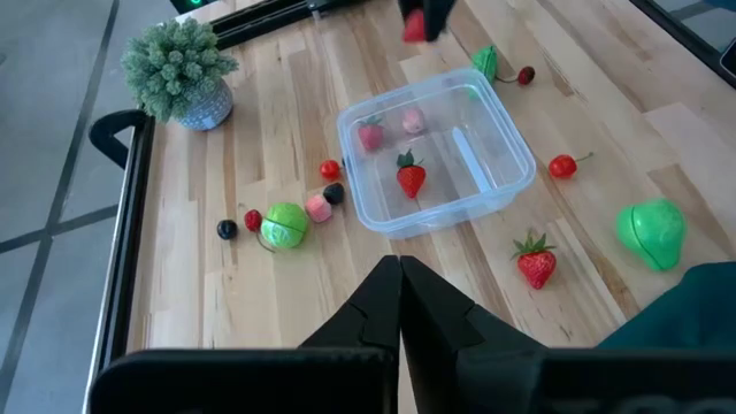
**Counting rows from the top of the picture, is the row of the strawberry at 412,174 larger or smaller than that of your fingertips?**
Smaller

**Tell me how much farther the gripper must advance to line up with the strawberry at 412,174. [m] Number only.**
0.307

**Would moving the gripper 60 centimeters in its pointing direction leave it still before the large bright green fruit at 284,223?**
No

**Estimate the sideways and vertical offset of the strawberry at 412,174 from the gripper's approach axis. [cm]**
right by 3.4; down by 4.8

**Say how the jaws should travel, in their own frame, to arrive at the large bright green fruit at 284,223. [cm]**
left by 10.5; down by 9.6; forward by 27.8

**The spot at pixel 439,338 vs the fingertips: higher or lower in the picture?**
Lower

